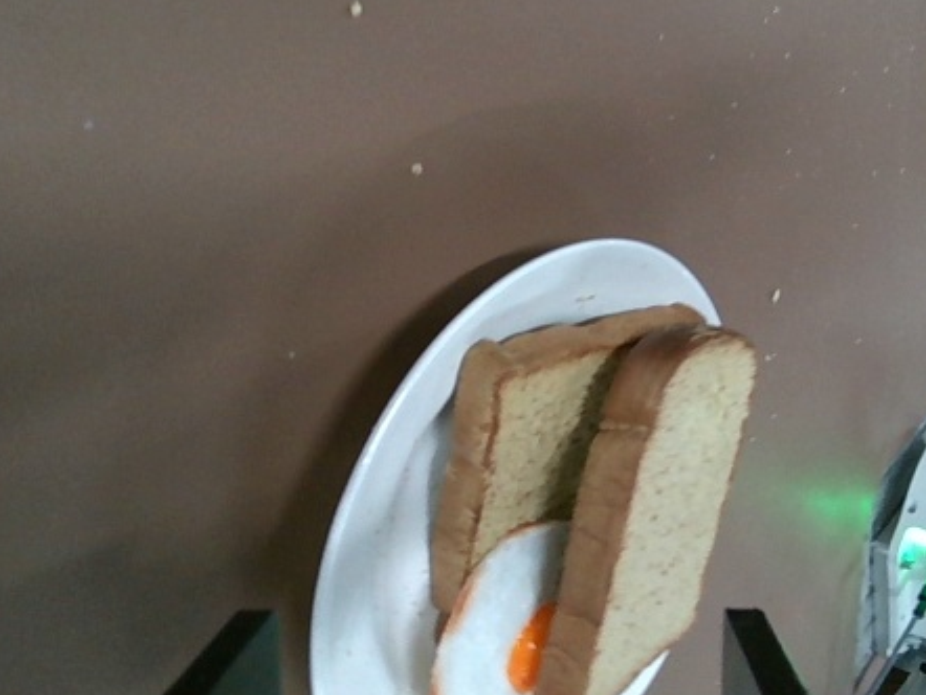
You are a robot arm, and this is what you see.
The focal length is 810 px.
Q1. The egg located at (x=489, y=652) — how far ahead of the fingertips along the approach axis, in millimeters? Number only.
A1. 119

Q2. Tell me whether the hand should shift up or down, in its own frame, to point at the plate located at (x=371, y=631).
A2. down

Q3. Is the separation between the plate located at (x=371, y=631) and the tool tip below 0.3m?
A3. Yes

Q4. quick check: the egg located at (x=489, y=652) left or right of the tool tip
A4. left

